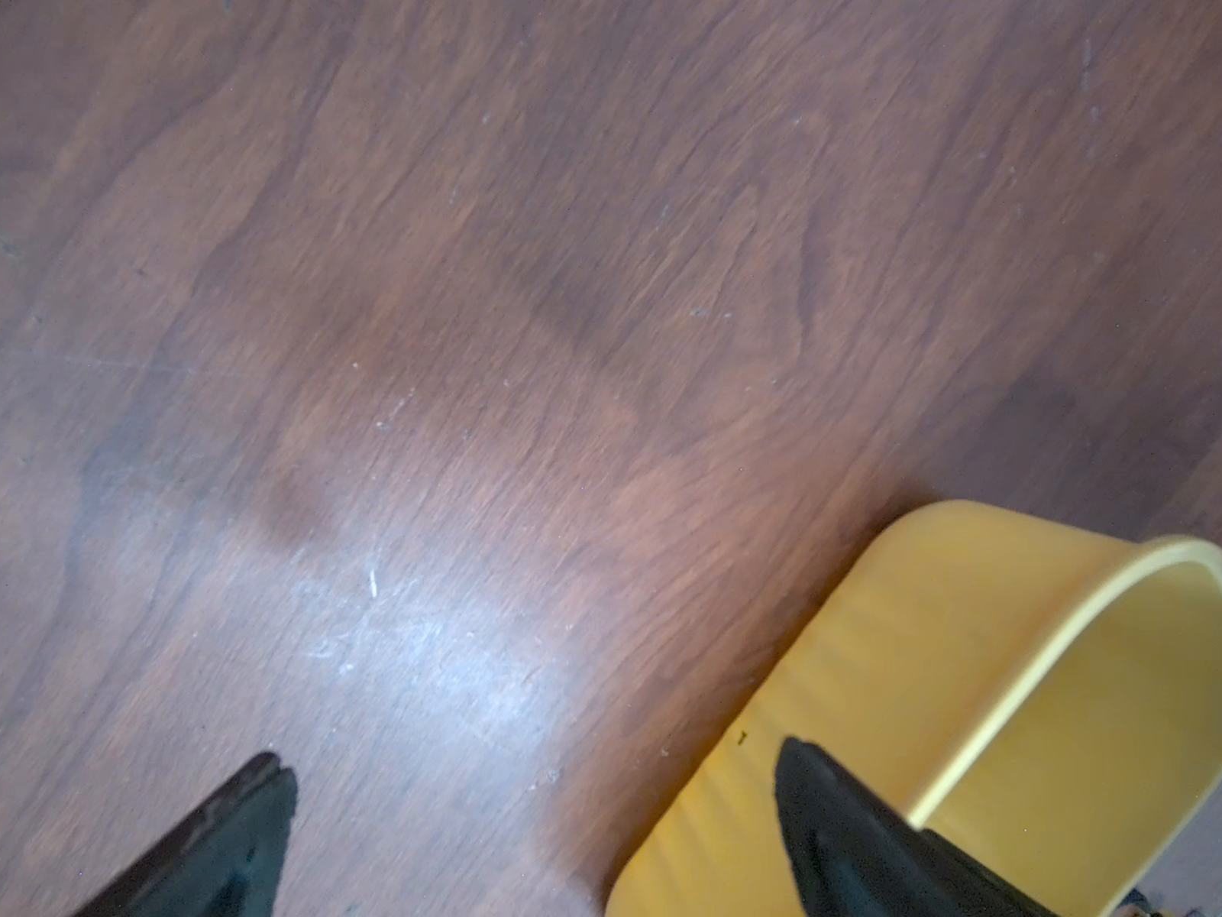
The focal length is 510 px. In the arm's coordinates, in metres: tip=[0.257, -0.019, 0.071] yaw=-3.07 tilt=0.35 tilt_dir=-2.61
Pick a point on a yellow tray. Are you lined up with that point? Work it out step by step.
Yellow tray: pixel (1023, 670)
Going straight down, the gripper lands at: (481, 588)
Offset right in the picture ≈ 0.125 m
Offset up in the picture ≈ -0.009 m
Picture right, in the arm's axes = (cos(yaw), sin(yaw)) = (cos(-3.07), sin(-3.07)) = (-0.997, -0.072)
Picture up, in the arm's axes = (-sin(yaw), cos(yaw)) = (0.072, -0.997)
Move = offset right × picture right + offset up × picture up = 0.125 × (-0.997, -0.072) + (-0.009) × (0.072, -0.997) = (-0.125, 0.000) m
New position = tip + move = (0.257, -0.019) + (-0.125, 0.000) = (0.132, -0.019) m
Length of the move = √((-0.125)² + 0.000²) = 0.125 m
Lined up (within 0.02 m)? 0.125 ≥ 0.02, so no
